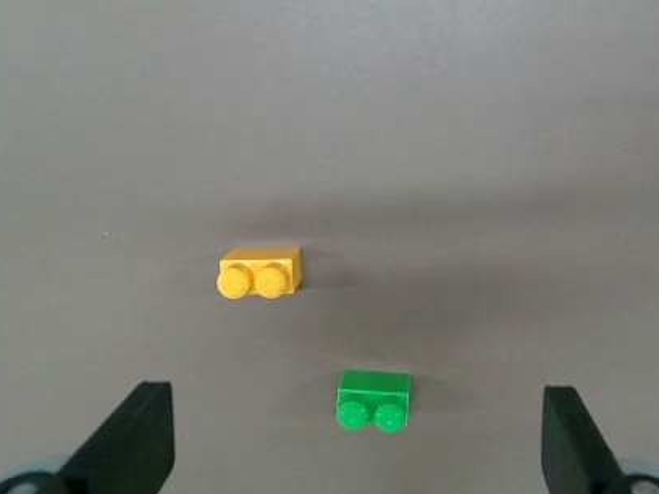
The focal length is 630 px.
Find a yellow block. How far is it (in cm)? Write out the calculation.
Location: (268, 272)
Edges: (220, 272), (299, 272)
Span in pixels = 299 - 220 = 79 px
Real span ≈ 6.5 cm
Depth = focal length * real span / span in pixels = 630 * 6.5 / 79 = 51.8 cm
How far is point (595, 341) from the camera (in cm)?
57.3
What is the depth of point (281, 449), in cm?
59.6
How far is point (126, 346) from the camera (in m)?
0.584
